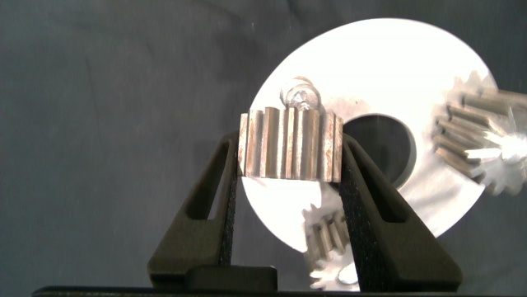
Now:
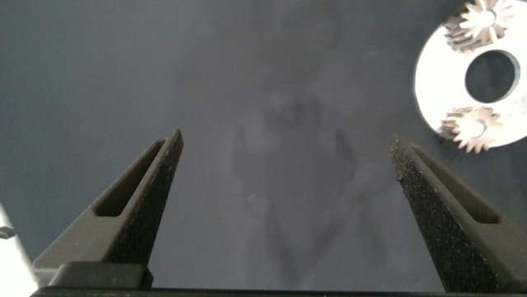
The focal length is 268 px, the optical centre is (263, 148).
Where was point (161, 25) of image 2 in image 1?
out of view
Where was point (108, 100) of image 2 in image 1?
out of view
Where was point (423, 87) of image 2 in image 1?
[263, 196]
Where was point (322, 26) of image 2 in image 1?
[63, 133]
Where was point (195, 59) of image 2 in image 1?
out of view
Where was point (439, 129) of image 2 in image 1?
[310, 247]
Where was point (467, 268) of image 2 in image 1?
on the gripper
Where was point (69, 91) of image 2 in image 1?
out of view
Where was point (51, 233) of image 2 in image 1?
out of view
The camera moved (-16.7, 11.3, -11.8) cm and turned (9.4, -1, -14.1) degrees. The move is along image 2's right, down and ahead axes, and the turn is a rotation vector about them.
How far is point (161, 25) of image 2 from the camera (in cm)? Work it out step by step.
In image 1: out of view, so can't triangulate
Depth by eye ~ 28.5 cm
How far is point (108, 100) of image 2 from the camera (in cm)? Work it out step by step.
In image 1: out of view, so can't triangulate
Depth by eye ~ 30.3 cm
